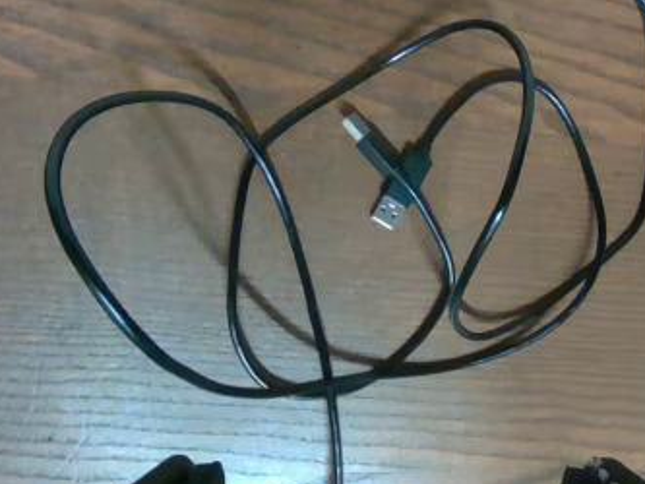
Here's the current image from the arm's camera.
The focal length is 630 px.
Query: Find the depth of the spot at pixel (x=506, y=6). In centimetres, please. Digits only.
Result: 31.7
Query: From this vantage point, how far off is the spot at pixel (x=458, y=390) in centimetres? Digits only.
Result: 32.4
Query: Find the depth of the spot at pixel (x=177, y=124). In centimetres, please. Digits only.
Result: 29.7
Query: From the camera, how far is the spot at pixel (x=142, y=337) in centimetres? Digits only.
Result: 29.9
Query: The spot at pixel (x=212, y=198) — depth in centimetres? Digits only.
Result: 30.1
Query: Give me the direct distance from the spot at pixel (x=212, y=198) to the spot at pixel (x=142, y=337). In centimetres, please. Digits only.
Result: 7.2
